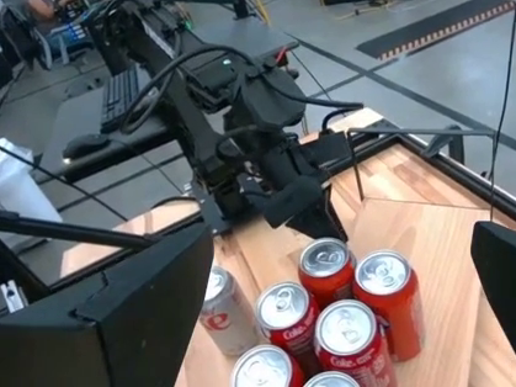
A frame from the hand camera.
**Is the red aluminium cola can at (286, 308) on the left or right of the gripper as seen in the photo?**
I'd say left.

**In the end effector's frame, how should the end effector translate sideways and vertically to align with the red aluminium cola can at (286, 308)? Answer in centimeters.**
Go 3 centimeters left and 21 centimeters down.

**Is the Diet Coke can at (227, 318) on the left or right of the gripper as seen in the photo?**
I'd say left.

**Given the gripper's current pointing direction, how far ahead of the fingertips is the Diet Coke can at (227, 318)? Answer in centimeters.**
Approximately 30 centimeters.

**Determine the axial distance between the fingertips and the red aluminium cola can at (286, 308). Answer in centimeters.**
About 22 centimeters, forward only.

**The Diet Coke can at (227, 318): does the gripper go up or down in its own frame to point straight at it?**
Move down.

